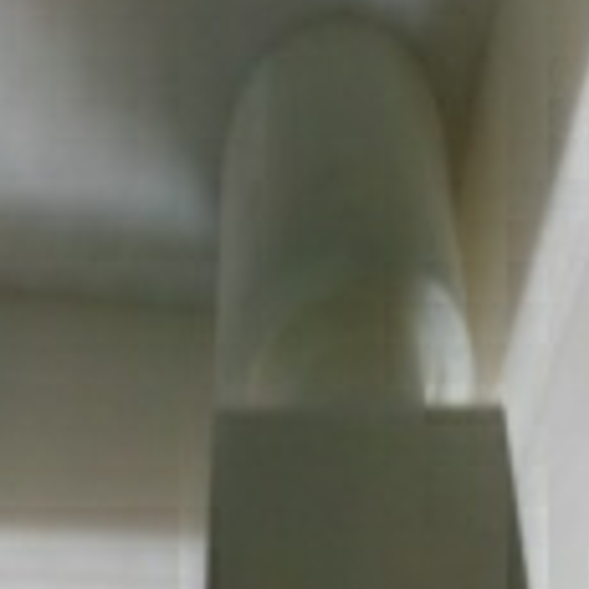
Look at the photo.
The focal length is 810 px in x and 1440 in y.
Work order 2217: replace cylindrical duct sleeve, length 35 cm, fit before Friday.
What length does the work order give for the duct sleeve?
The work order gives a length of 35 cm.
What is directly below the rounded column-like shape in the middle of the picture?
A dark, flat-sided grey-green block shape is directly below it.
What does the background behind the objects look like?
It is a blurry background of pale grey, beige and whitish surfaces, with no clear details.
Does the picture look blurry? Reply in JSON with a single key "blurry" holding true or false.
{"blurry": true}
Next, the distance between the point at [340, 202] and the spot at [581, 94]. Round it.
1 inch.
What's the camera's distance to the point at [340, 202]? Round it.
4 inches.
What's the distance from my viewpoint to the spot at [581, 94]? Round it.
3 inches.
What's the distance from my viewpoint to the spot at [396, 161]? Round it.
4 inches.
